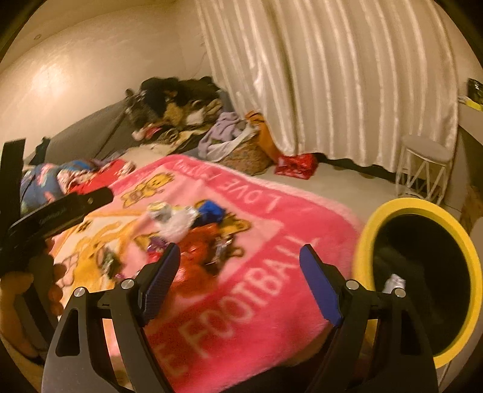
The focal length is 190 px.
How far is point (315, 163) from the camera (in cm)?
145.9
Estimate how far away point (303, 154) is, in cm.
144.3
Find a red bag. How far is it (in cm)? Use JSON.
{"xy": [302, 165], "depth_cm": 139.5}
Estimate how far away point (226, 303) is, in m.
0.213
